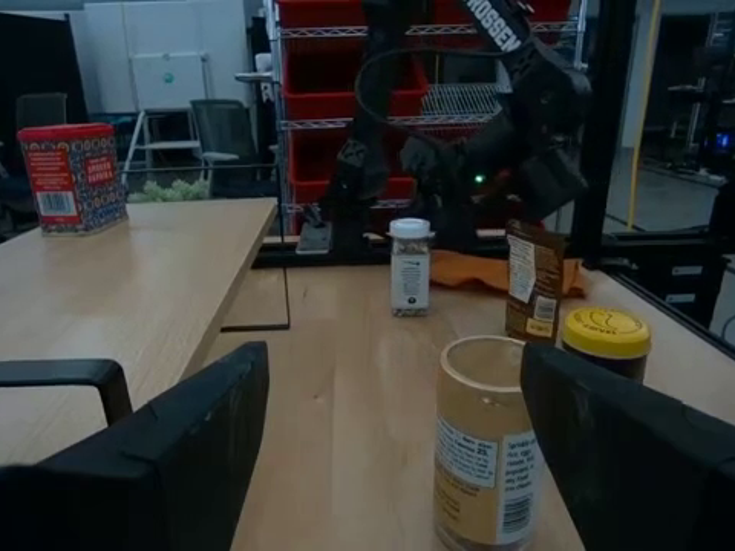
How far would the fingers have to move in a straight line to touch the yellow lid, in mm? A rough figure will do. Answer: 230 millimetres
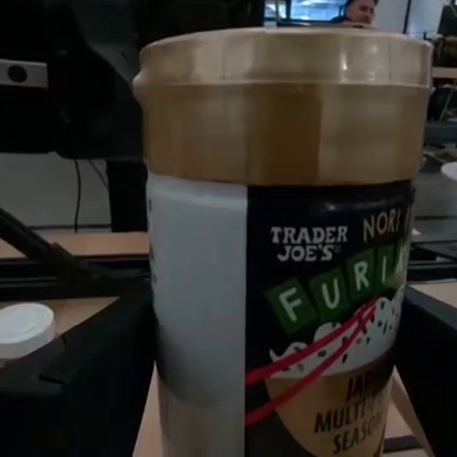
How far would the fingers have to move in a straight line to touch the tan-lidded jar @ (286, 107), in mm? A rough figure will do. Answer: 57 millimetres
